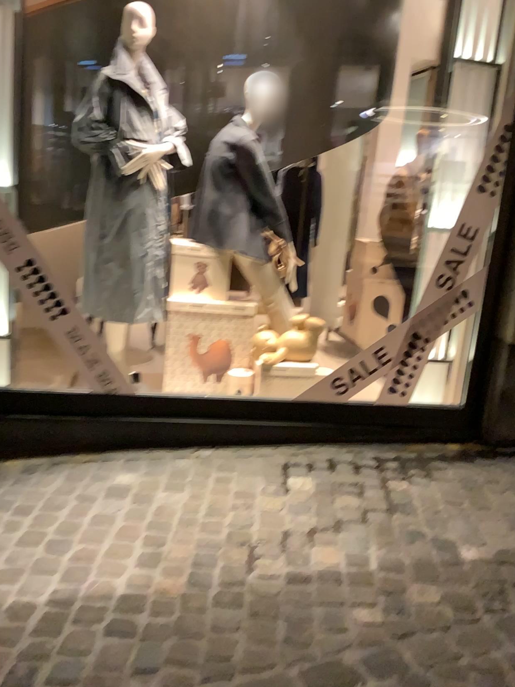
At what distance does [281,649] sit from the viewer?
6.25 ft

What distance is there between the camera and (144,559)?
7.56ft

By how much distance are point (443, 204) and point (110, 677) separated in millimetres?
2405

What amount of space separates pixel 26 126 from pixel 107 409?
1.62 m

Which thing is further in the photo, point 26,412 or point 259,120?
point 259,120

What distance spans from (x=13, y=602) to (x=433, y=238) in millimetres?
2315

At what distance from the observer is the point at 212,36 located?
3490 mm

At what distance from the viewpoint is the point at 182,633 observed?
1.95 metres

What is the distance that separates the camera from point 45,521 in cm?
251

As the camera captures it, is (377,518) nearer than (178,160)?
Yes

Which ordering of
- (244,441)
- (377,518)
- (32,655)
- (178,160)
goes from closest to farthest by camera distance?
(32,655) < (377,518) < (244,441) < (178,160)

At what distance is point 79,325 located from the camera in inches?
127

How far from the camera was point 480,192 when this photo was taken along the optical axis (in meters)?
3.10

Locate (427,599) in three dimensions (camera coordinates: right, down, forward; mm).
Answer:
(546, 820, 2131)

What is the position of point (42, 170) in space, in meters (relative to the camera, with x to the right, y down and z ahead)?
(-1.13, -0.91, 3.46)

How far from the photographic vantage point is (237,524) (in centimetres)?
255

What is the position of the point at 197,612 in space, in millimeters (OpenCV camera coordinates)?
(-184, 823, 2047)

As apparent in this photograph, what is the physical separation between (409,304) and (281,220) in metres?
0.79

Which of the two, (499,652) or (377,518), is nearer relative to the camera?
(499,652)

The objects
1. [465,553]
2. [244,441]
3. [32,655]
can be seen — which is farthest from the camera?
[244,441]

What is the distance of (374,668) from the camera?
1837 millimetres

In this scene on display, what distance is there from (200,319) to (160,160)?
2.71ft

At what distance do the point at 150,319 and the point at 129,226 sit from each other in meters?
0.48
